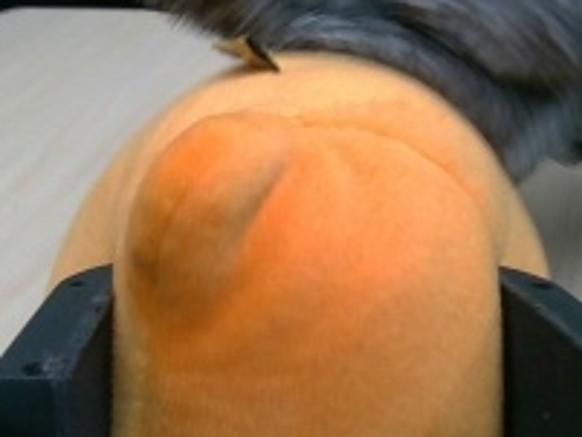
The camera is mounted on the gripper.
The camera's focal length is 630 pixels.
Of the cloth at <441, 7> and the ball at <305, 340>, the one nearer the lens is the ball.
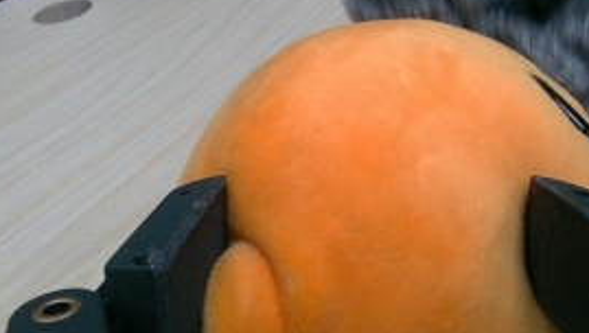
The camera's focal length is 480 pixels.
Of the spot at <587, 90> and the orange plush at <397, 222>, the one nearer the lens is the orange plush at <397, 222>.
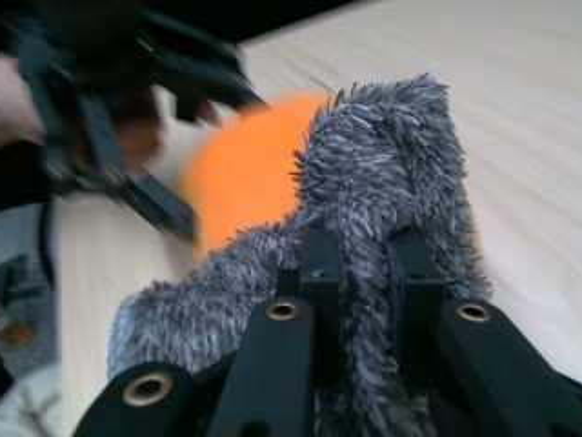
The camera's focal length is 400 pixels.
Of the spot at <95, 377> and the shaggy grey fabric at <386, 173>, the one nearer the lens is the shaggy grey fabric at <386, 173>.
